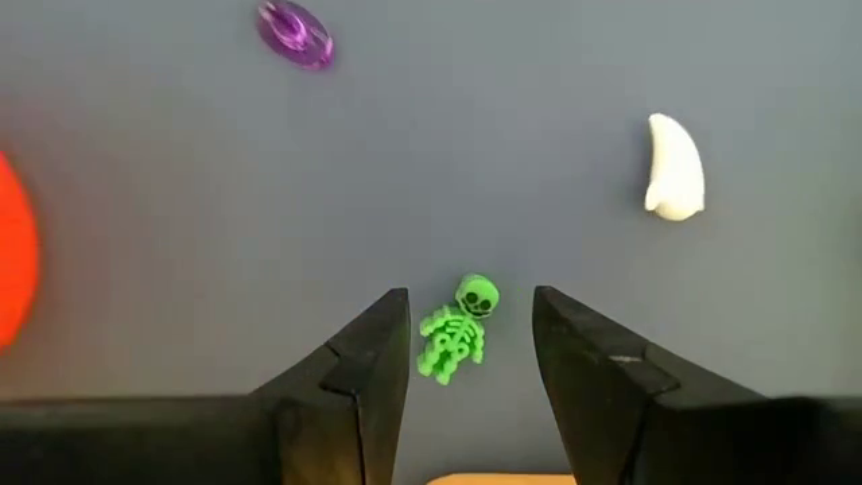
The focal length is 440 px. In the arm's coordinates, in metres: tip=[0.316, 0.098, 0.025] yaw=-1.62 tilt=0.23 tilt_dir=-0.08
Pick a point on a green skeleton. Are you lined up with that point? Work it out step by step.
Green skeleton: at (455, 332)
Spot straight below the gripper: (463, 293)
Gap right in the picture ≈ -0.002 m
Gap up in the picture ≈ -0.011 m
Picture right, in the arm's axes = (cos(yaw), sin(yaw)) = (cos(-1.62), sin(-1.62)) = (-0.049, -0.999)
Picture up, in the arm's axes = (-sin(yaw), cos(yaw)) = (0.999, -0.049)
Move = gap right · picture right + gap up · picture up = -0.002 · (-0.049, -0.999) + (-0.011) · (0.999, -0.049) = (-0.011, 0.003) m
New position = tip + move = (0.316, 0.098) + (-0.011, 0.003) = (0.305, 0.101) m
Distance to move = √((-0.011)² + 0.003²) = 0.011 m
Lined up (within 0.02 m)? 0.011 < 0.02, so yes
